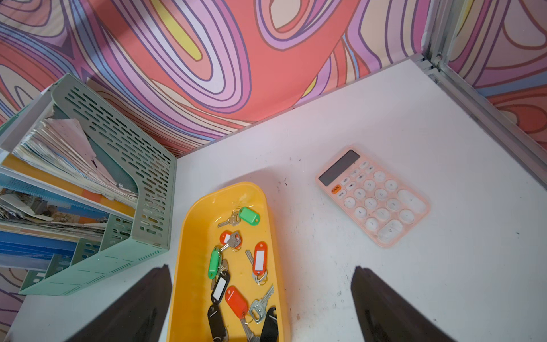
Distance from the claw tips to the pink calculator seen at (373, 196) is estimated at 25.5 cm.
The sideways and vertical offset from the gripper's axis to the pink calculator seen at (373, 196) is 16.3 cm right and 7.5 cm down.
